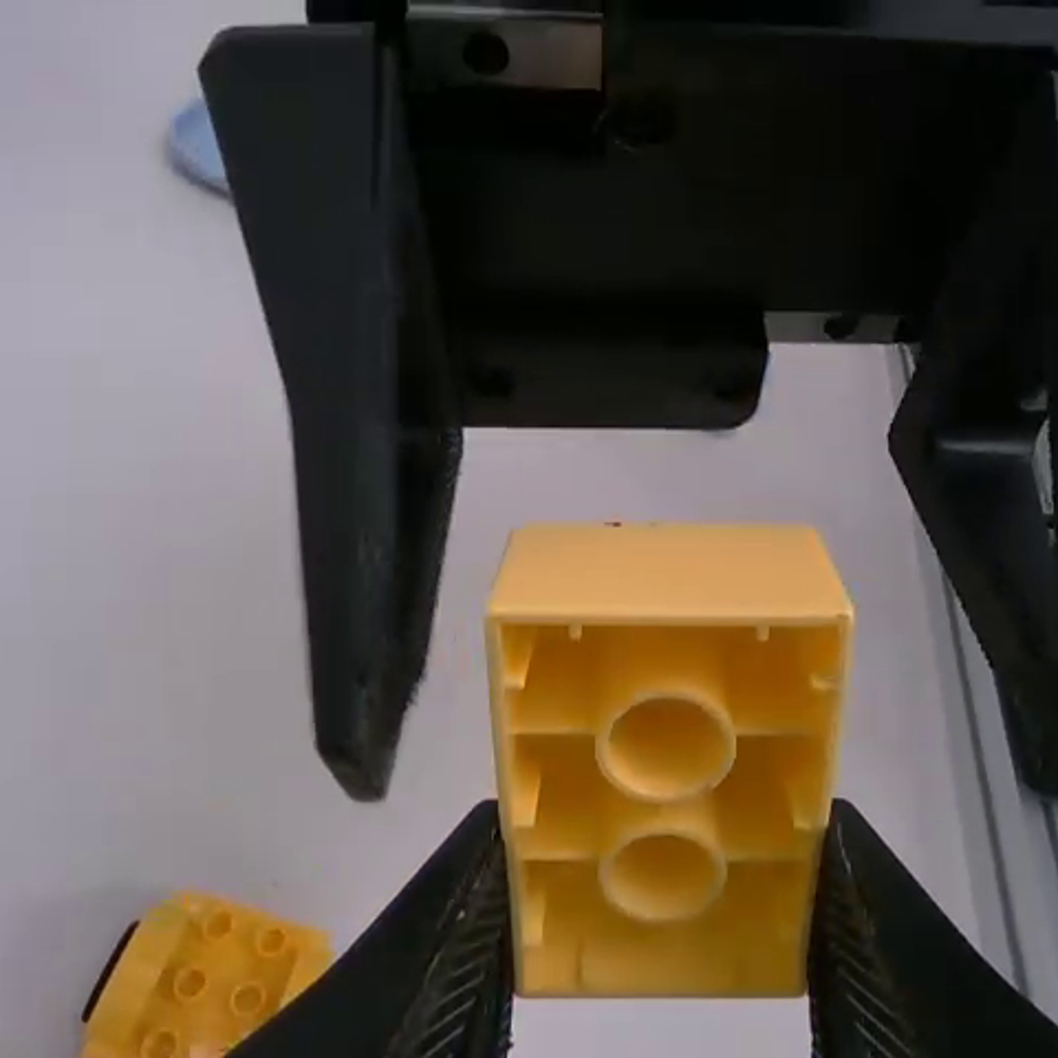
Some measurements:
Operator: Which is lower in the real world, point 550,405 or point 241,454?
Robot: Point 241,454
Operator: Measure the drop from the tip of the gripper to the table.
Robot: 22.9 centimeters
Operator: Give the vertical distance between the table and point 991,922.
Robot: 1.6 centimeters
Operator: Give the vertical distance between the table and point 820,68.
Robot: 28.6 centimeters
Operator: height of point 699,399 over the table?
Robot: 23.3 centimeters
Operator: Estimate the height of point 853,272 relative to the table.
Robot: 26.2 centimeters
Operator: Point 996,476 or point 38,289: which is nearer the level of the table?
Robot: Point 38,289
